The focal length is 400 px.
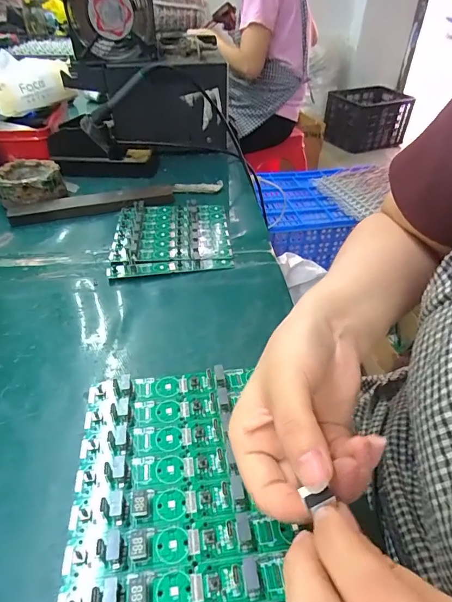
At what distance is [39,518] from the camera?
0.813ft

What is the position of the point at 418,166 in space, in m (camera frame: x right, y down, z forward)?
(0.155, -0.108, 0.322)

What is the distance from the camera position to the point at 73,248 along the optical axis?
0.47 metres

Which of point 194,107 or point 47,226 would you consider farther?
point 194,107

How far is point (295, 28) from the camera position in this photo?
1.38 m

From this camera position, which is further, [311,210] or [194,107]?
[311,210]

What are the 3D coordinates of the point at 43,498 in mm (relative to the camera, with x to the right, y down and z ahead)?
(-117, 127, 257)

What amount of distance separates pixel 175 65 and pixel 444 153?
46.1 cm

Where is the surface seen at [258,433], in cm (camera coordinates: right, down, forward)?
(1.7, 7.1, 21.4)

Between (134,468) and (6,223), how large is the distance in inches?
14.94

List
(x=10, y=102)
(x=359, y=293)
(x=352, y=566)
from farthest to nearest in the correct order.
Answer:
(x=10, y=102) → (x=359, y=293) → (x=352, y=566)

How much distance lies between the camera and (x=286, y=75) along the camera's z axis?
1.39 metres

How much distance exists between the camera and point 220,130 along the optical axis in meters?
0.68

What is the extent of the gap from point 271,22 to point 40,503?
152.0 centimetres

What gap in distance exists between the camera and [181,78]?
0.61m

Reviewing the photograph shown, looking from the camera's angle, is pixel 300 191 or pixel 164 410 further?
pixel 300 191

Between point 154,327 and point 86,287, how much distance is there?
9.5cm

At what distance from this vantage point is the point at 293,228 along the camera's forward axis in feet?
3.80

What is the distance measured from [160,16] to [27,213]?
230.2 centimetres

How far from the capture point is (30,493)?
25.9 cm

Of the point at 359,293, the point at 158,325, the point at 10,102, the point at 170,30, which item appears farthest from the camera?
the point at 170,30

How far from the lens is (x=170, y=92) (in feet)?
2.03

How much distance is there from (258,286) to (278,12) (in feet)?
4.31
